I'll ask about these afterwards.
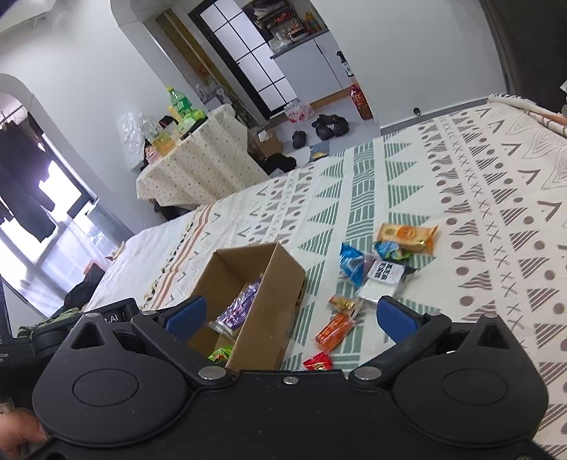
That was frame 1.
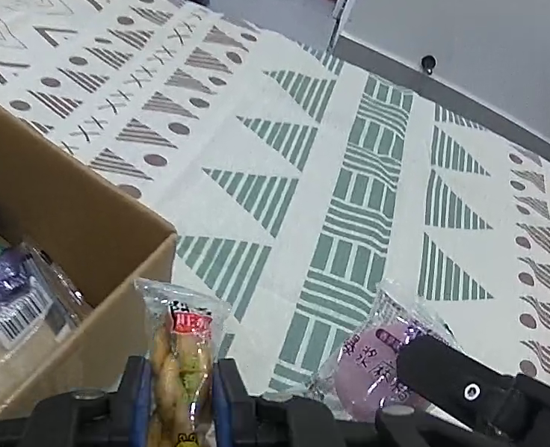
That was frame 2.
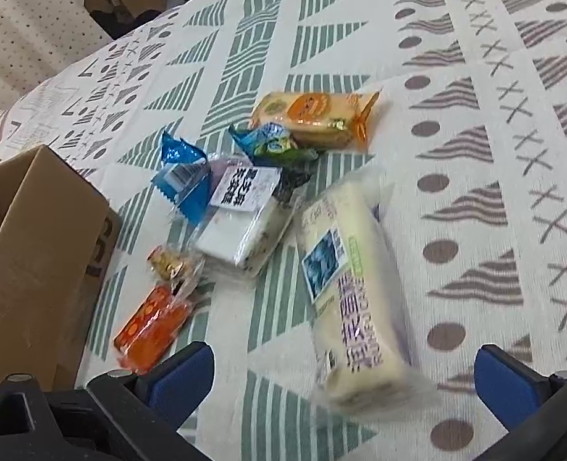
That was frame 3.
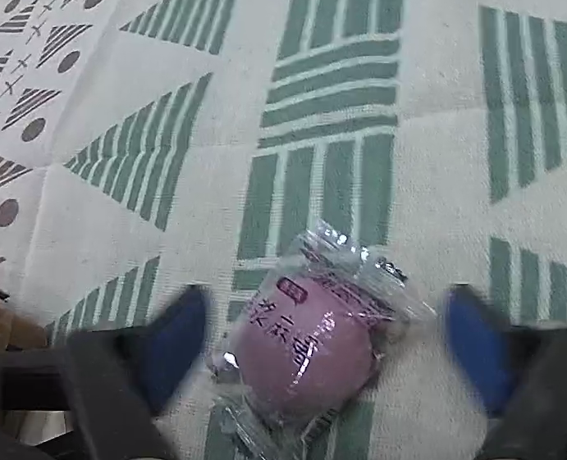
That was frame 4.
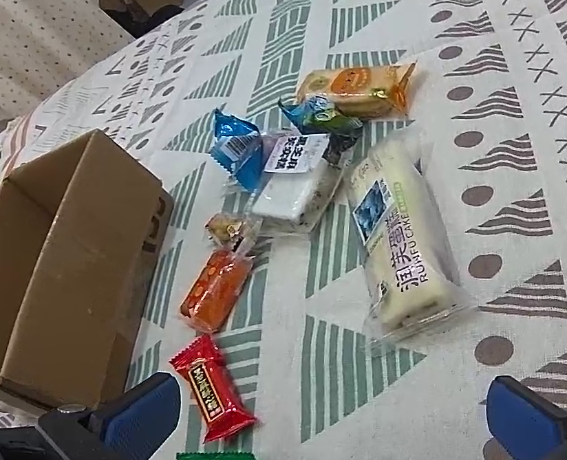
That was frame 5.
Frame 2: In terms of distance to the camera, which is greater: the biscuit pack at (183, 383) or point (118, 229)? point (118, 229)
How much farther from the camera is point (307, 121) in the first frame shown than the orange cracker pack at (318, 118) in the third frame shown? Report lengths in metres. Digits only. 2.12
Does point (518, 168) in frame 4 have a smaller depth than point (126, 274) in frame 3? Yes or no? yes
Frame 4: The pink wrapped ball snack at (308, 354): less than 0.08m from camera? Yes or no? no
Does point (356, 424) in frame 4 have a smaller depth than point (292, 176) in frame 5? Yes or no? yes
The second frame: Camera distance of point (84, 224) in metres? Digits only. 0.25
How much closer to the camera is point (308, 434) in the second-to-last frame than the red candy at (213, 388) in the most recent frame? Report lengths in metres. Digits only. 0.12
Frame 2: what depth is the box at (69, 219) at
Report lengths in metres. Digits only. 0.25
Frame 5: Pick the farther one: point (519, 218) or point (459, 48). point (459, 48)
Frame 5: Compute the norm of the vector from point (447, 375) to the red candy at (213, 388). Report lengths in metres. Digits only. 0.13
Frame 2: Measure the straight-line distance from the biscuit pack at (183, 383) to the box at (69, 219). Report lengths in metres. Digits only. 0.15
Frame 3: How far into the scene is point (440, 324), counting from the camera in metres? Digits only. 0.19
